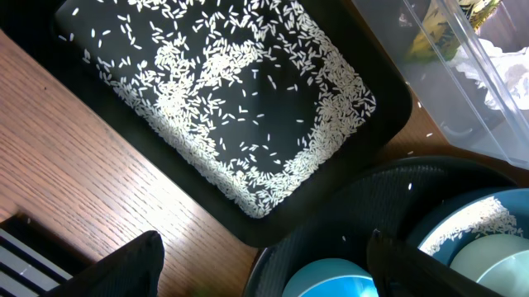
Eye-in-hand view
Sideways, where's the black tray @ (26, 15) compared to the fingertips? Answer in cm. left: 17.6 centimetres
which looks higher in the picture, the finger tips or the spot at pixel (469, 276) the finger tips
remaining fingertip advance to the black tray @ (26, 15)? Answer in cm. approx. 14.7 centimetres
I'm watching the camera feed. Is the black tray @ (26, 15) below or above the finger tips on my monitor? above
